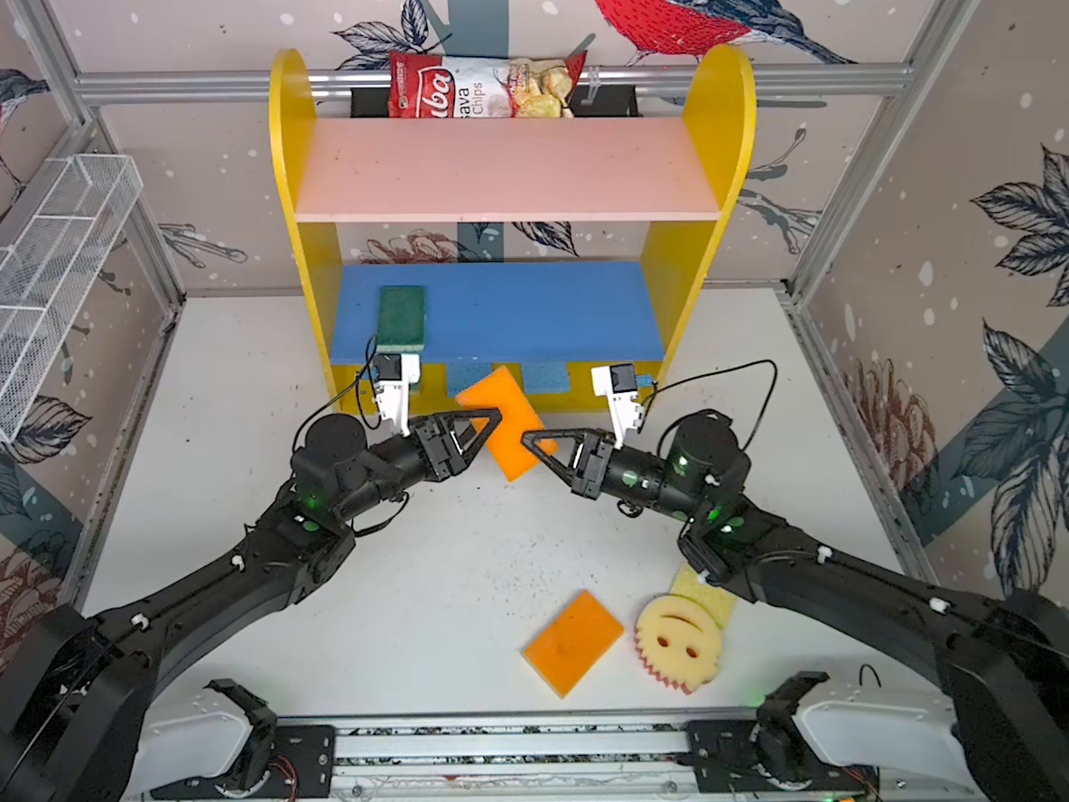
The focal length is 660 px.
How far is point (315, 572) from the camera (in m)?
0.613
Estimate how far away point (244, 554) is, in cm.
56.2
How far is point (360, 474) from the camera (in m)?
0.628
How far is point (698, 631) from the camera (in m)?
0.810
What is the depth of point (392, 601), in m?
0.873
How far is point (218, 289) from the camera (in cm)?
126.5
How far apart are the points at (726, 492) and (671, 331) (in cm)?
33.6
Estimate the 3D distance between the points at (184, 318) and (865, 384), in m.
1.190
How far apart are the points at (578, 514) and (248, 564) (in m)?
0.528
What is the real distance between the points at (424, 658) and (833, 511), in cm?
62.0
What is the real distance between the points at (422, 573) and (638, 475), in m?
0.362
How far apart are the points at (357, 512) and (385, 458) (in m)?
0.061
